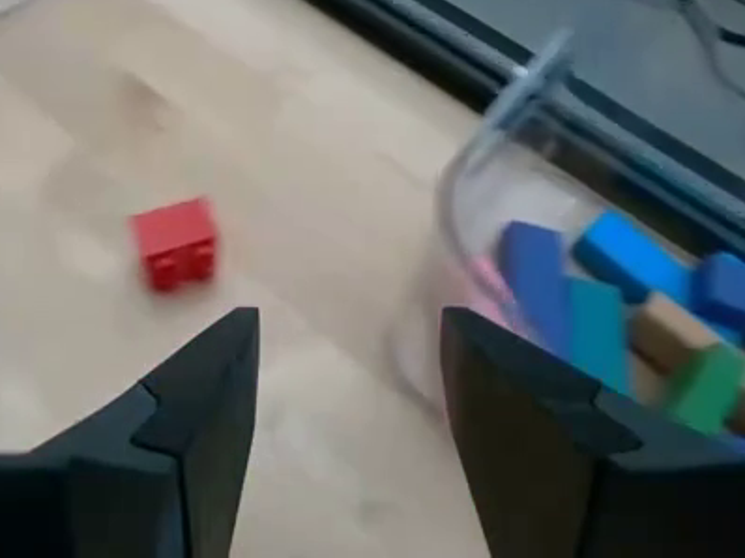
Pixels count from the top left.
Planning a pinch grasp on the red block near [173, 229]: how wide is it? Measure in centimeters. Number only.
Answer:
3
